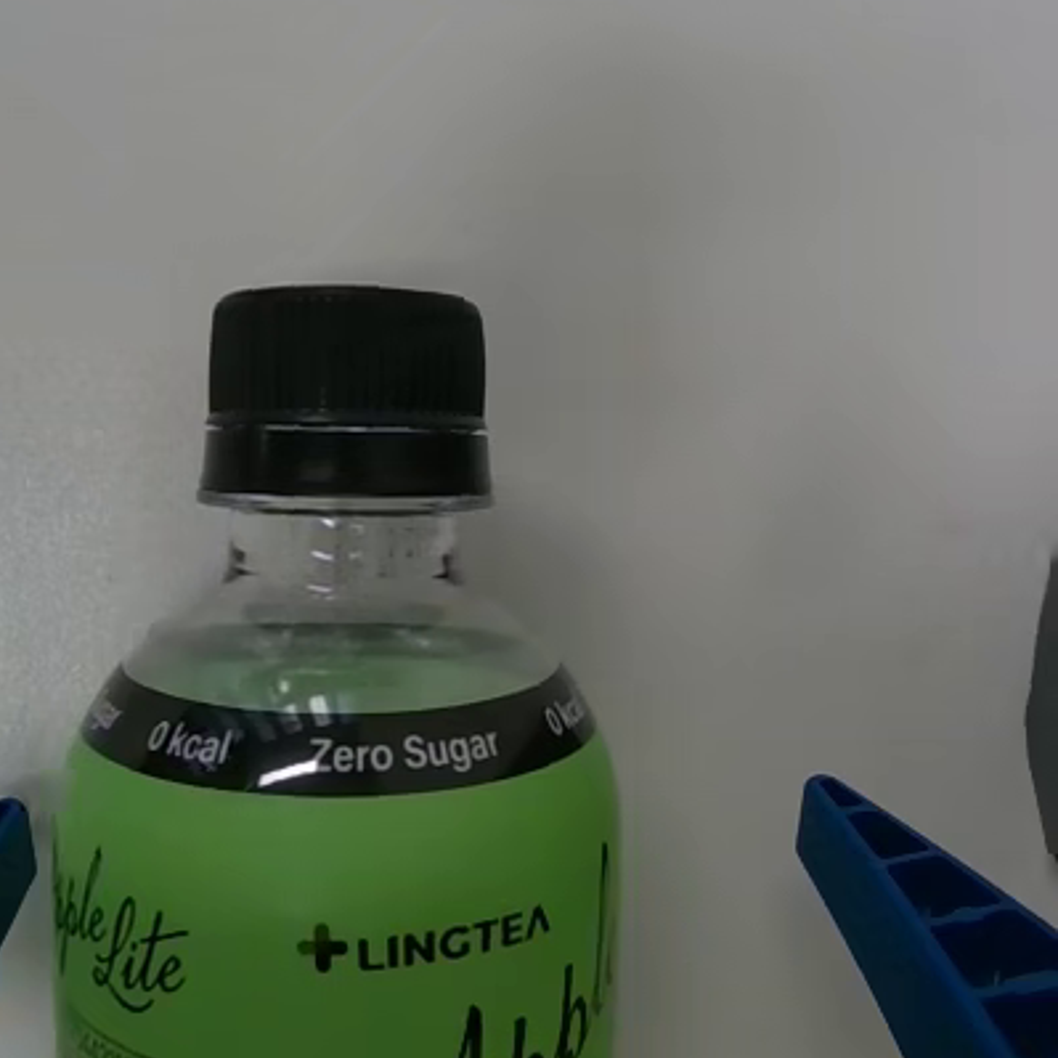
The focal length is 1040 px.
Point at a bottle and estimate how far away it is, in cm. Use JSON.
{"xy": [343, 993], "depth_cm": 8.9}
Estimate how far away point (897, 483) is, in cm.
16.6
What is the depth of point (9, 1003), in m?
0.15
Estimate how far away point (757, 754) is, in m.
0.17
